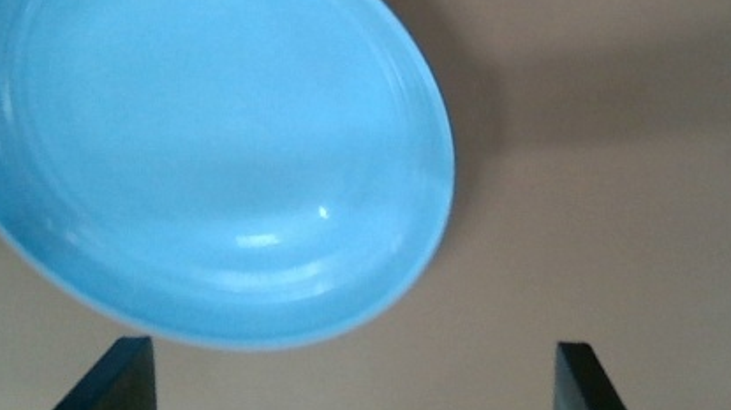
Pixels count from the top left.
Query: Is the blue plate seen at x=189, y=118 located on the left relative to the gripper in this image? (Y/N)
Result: Y
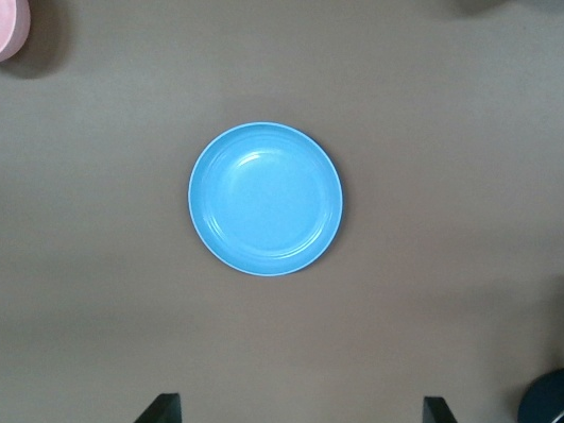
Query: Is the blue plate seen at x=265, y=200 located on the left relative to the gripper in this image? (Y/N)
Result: Y
